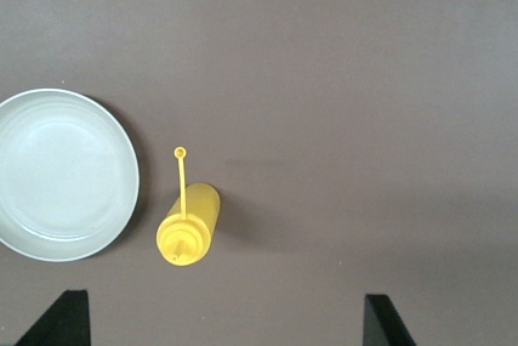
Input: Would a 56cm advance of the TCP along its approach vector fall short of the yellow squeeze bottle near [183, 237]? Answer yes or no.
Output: No
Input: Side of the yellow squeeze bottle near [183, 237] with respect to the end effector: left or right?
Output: Easy: left.
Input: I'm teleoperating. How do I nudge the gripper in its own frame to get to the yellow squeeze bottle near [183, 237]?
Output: You'd move 5.3cm to the left, 5.7cm down and 23.3cm forward.
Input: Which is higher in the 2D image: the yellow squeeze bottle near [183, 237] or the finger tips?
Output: In the 2D image, the yellow squeeze bottle near [183, 237] appears higher than the finger tips.
